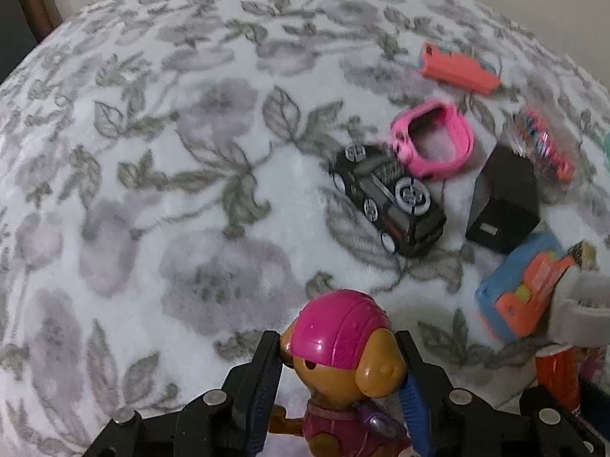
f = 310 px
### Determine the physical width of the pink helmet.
24 mm

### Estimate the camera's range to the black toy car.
147 mm

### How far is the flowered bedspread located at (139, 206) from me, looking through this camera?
161 mm

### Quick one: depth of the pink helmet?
93 mm

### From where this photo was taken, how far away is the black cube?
141 mm

